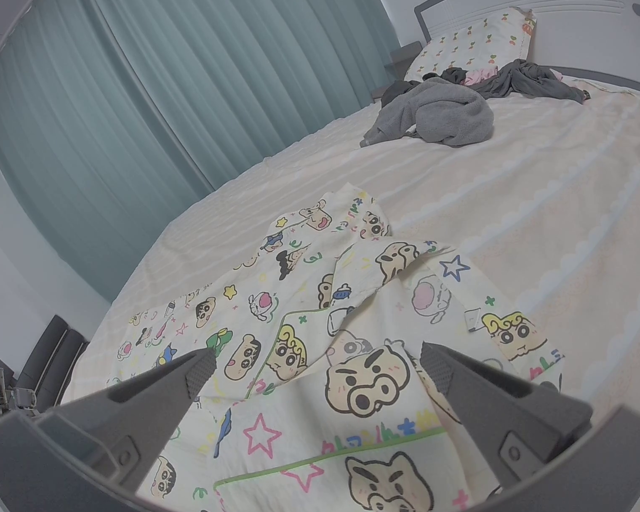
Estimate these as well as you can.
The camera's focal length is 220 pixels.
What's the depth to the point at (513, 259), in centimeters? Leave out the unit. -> 15.6
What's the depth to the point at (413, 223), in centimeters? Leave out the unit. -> 24.6
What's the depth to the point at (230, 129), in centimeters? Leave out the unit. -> 119.2
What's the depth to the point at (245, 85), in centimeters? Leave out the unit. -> 106.8
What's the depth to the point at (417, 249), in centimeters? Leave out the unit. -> 18.5
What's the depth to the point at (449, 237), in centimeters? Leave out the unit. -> 20.7
